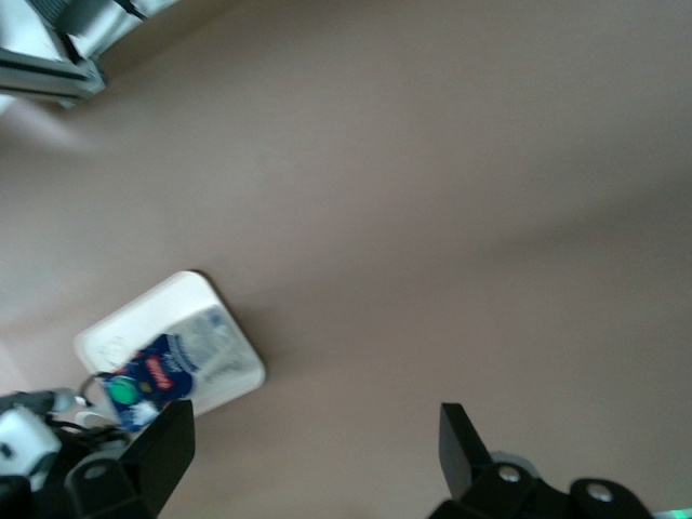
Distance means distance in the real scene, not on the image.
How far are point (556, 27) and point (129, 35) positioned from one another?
0.55 metres

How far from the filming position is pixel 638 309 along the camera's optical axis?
0.53 metres

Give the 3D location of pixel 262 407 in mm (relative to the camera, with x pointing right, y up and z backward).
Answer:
(-145, -244, -699)

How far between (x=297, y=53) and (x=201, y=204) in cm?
25.3

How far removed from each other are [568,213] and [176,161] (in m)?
0.54

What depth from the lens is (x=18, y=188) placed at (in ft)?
2.23

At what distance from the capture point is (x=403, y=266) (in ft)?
1.91

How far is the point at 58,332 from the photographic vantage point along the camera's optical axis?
74.7 centimetres

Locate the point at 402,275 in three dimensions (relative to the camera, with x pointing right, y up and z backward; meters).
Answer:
(0.075, -0.020, -0.585)

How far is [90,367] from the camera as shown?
2.475ft

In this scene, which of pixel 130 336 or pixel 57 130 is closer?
pixel 57 130

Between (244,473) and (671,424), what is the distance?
673mm

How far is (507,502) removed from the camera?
0.10 metres

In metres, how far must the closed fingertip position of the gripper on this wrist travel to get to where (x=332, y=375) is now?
0.50

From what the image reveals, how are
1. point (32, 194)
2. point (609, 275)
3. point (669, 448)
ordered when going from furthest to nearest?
point (32, 194)
point (669, 448)
point (609, 275)

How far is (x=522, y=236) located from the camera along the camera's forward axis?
0.54 m

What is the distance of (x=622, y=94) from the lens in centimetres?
47.0

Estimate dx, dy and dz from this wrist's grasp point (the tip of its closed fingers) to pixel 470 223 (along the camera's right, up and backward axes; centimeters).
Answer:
(17.0, 10.9, -38.1)

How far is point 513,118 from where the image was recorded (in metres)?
0.50

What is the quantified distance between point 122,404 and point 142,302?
220 millimetres

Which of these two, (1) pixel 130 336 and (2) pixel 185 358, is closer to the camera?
(2) pixel 185 358

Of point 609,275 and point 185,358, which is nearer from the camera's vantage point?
point 609,275

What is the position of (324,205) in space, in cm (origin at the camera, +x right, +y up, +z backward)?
(-3.3, 7.6, -58.0)

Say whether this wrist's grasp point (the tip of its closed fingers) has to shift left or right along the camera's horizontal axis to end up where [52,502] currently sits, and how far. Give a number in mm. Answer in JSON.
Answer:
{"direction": "left", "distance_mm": 61}

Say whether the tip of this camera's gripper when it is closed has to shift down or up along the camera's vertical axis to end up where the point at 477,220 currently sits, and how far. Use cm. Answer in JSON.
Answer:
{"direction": "up", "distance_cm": 11.3}

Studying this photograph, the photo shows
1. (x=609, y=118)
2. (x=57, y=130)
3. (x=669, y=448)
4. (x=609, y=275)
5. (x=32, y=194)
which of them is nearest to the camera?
(x=609, y=118)

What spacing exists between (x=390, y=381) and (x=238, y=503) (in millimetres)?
405
